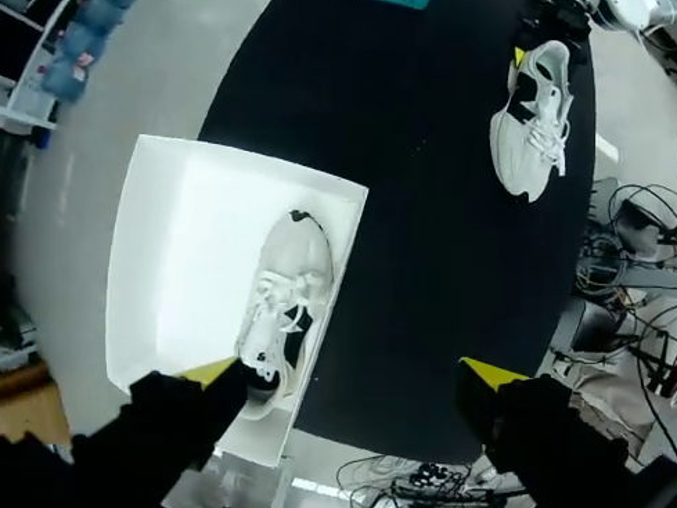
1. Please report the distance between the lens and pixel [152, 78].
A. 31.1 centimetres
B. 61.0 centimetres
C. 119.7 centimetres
C
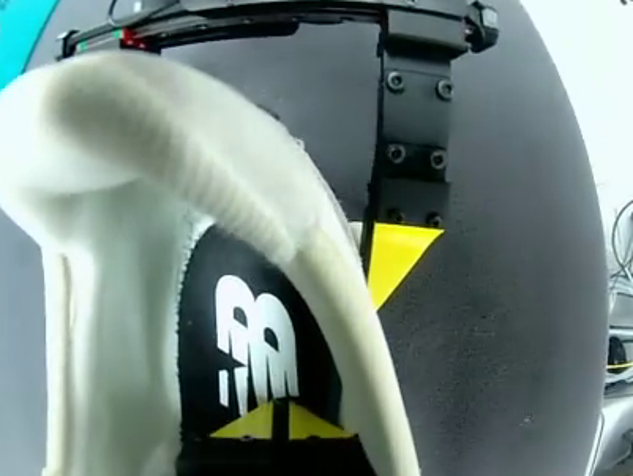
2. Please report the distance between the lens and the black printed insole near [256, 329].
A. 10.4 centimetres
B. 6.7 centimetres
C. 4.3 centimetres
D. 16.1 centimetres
A
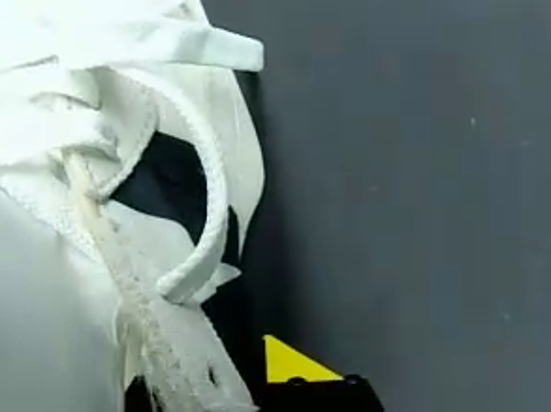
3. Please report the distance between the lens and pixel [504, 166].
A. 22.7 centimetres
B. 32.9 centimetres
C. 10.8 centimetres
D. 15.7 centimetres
D
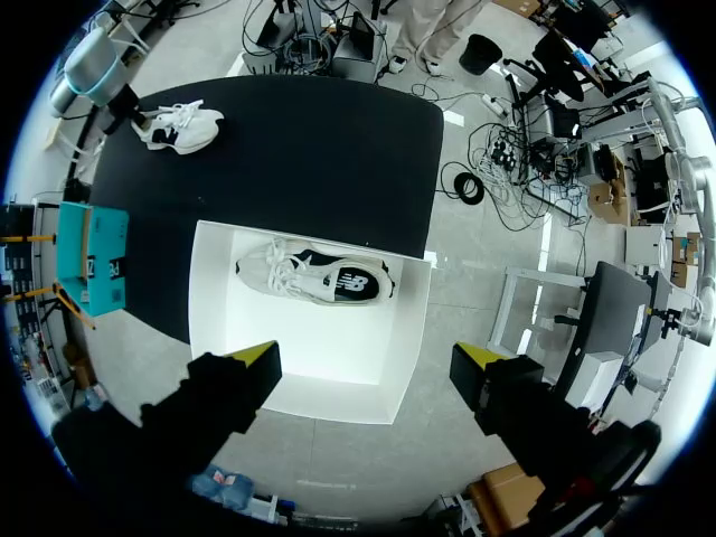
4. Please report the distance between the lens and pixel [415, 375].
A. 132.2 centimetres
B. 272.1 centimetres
A
